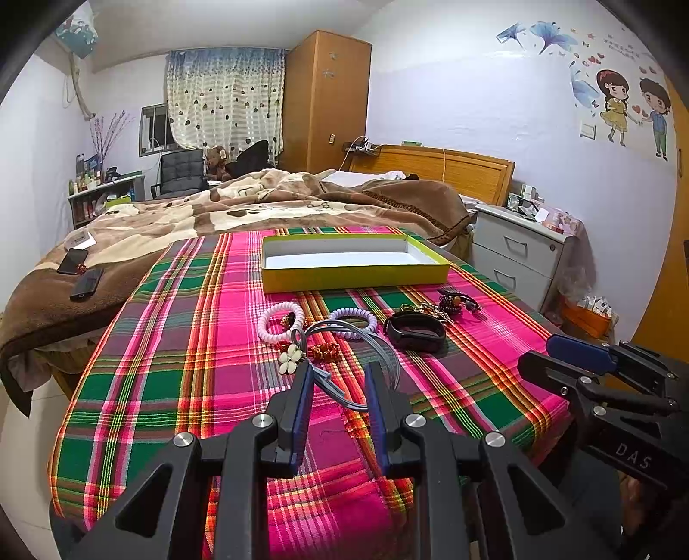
Query: please estimate depth for the surface at (225, 320)
Answer in centimetres.
Result: 27.6
Query: closest to cam between the surface at (483, 414) and the surface at (385, 429)?
Result: surface at (385, 429)
Query: depth from camera for the surface at (474, 382)
Answer in centimetres.
Result: 21.7
